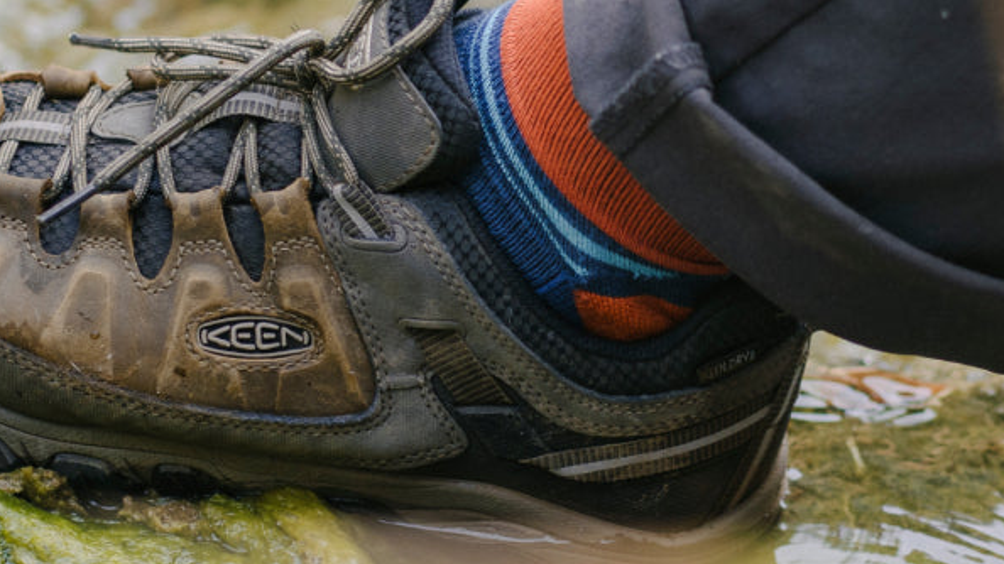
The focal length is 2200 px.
the striped sock camera depth: 571 mm.
the lugged outsole camera depth: 604 mm.
the hiking shoe located at <239, 281> camera depth: 591 mm.
the striped sock located at <570, 183> distance from the lugged outsole located at <90, 444>: 151 mm.
